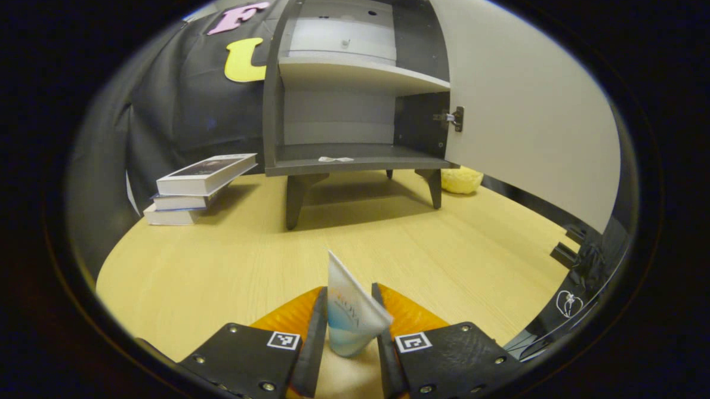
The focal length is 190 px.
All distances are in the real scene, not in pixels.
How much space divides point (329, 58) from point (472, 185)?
1.765ft

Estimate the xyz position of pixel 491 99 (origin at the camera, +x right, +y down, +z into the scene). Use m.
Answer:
(0.248, -0.204, 0.230)

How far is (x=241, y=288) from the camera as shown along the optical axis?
19.9 cm

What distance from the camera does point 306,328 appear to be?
0.270 feet

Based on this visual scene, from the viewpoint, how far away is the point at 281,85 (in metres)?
0.30

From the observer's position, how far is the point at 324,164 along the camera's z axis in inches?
11.35

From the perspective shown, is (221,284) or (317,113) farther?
(317,113)

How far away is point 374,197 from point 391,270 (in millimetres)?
269

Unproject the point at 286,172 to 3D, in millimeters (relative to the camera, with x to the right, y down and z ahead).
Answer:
(-105, -46, 274)

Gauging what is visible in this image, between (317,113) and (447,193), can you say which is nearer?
(317,113)

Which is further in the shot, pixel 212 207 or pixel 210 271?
pixel 212 207

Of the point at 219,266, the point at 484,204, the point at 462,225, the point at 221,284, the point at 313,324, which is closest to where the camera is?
the point at 313,324

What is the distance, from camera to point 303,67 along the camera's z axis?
9.23 inches

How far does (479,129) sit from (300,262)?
409 mm

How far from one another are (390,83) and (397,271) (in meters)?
0.43

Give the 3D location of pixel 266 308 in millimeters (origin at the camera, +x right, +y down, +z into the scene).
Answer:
(-106, 151, 178)

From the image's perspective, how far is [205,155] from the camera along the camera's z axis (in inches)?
23.27

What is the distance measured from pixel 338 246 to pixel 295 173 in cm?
15.2

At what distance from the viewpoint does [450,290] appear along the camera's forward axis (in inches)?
8.41

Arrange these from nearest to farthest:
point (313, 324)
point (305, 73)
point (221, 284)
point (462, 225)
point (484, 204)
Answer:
point (313, 324) → point (221, 284) → point (305, 73) → point (462, 225) → point (484, 204)

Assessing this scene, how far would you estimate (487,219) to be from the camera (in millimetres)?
402

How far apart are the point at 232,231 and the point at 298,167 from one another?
8.38 inches

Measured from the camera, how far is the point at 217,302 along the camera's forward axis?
0.16 metres
